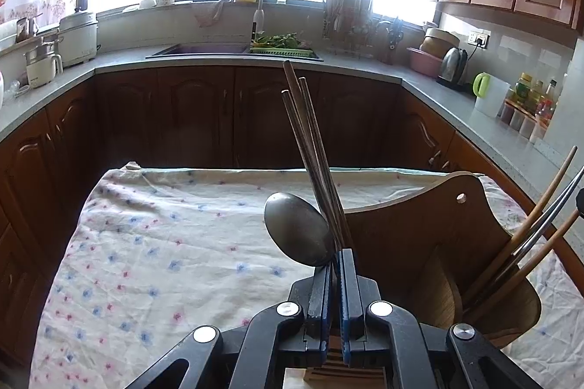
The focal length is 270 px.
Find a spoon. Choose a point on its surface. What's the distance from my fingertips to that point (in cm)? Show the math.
Where the fingertips would meet: at (330, 258), depth ~ 13.1 cm
Spoon: at (296, 226), depth ~ 10.2 cm
Ahead = object depth - fingertip depth = 10.2 - 13.1 = -2.9 cm
Right of the fingertips ~ -1.3 cm
Down from the fingertips ~ -2.0 cm
Total distance = sqrt(ahead**2 + right**2 + down**2) = sqrt((-2.9)**2 + (-1.3)**2 + (-2.0)**2) = 3.8 cm
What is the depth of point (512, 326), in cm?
13.9
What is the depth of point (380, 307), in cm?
7.8
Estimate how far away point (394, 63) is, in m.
1.465
